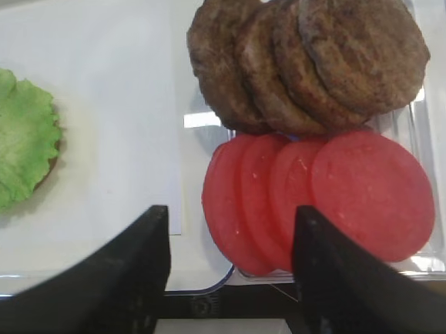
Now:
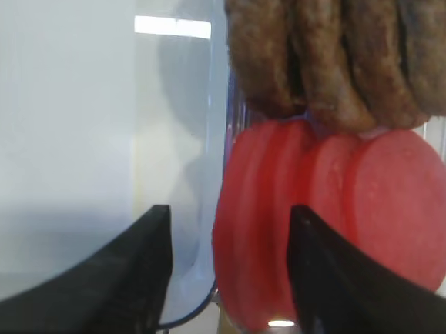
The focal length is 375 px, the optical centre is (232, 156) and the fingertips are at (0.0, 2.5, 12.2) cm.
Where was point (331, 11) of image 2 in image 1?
[260, 62]
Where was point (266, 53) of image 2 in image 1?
[221, 92]
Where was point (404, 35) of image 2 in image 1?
[315, 66]
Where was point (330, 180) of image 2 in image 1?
[295, 171]
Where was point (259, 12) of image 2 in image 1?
[210, 71]
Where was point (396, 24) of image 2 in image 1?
[307, 60]
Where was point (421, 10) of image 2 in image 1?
[316, 49]
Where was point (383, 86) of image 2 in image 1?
[309, 99]
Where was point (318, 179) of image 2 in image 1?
[282, 171]
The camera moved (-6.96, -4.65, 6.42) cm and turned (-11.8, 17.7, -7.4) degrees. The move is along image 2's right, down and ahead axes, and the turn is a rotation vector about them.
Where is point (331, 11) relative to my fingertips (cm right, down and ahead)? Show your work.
In image 1: (260, 62)
Lens distortion: small
Without the rotation = (260, 62) rotated by (11.8, -17.7, 7.4) degrees = (159, -32)
Shift in x = 159 - 331 = -172 px
Pixels from centre = 159 - 232 = -73 px
Depth = (focal length * move right - pixels from centre * move ahead) / shift = (375 * (-6.96) - (-73) * 6.42) / (-172) = (-2610 - (-468.66)) / (-172) = -2141.34 / (-172) = 12.4 cm
Right of the camera = (x - centre x) * depth / focal length = (331 - 232) * 12.4 / 375 = 3.3 cm
Down from the camera = (y - centre y) * depth / focal length = (11 - 156) * 12.4 / 375 = -4.8 cm
From the fingertips = (right, down, depth) - fingertips = (3.3, -4.8, 12.4) - (0.0, 2.5, 12.2) = (3.3, -7.3, 0.2) cm
Between the fingers? no
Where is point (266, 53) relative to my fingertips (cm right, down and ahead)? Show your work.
In image 1: (221, 92)
Lens distortion: small
Without the rotation = (221, 92) rotated by (11.8, -17.7, 7.4) degrees = (111, -7)
Shift in x = 111 - 266 = -155 px
Pixels from centre = 111 - 232 = -121 px
Depth = (focal length * move right - pixels from centre * move ahead) / shift = (375 * (-6.96) - (-121) * 6.42) / (-155) = (-2610 - (-776.82)) / (-155) = -1833.18 / (-155) = 11.8 cm
Right of the camera = (x - centre x) * depth / focal length = (266 - 232) * 11.8 / 375 = 1.1 cm
Down from the camera = (y - centre y) * depth / focal length = (53 - 156) * 11.8 / 375 = -3.2 cm
From the fingertips = (right, down, depth) - fingertips = (1.1, -3.2, 11.8) - (0.0, 2.5, 12.2) = (1.1, -5.7, -0.4) cm
Between the fingers? no
